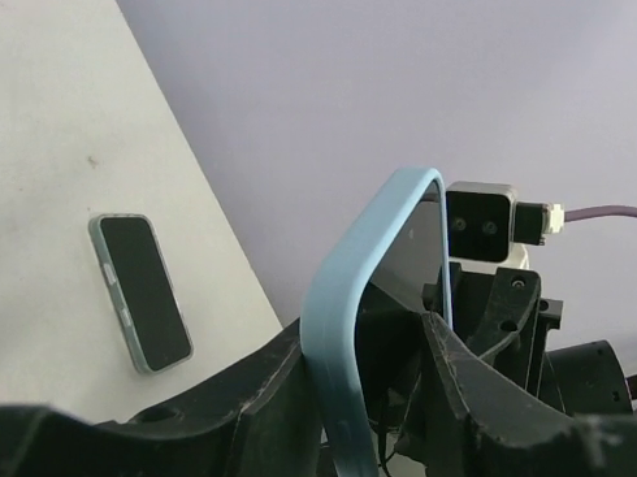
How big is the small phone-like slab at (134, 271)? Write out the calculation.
Physical size: about 15.0 cm
Endpoints: (115, 214), (167, 368)
Apparent size = sqrt((167 - 115)^2 + (368 - 214)^2) = 163 px
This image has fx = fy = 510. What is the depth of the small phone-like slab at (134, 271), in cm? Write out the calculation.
Distance from the camera = focal length * physical size / apparent size = 510 * 15.0 / 163 = 46.9 cm
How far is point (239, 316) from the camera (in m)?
0.64
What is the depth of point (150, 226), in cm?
50.8
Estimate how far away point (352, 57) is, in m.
0.64
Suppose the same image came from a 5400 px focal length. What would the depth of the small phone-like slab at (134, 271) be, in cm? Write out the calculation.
Distance from the camera = focal length * physical size / apparent size = 5400 * 15.0 / 163 = 496.9 cm
